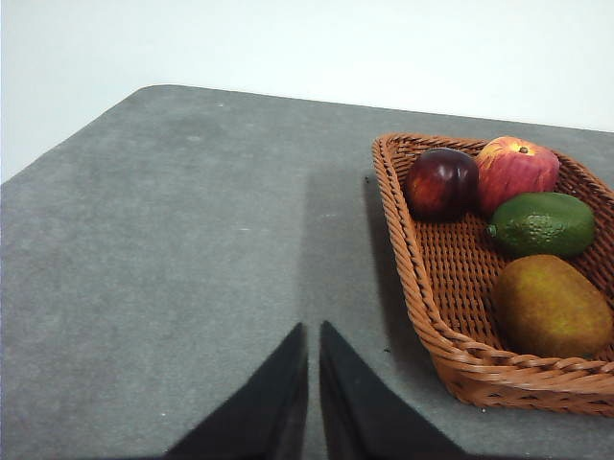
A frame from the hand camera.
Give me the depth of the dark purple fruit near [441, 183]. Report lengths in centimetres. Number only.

36.0

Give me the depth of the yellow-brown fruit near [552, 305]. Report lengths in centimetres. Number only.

24.3

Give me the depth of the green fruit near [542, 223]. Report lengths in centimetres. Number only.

32.2

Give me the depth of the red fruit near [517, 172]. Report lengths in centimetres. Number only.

35.9

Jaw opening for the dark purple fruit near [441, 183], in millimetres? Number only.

60

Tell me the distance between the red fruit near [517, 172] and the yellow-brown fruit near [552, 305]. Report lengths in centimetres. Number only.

15.1

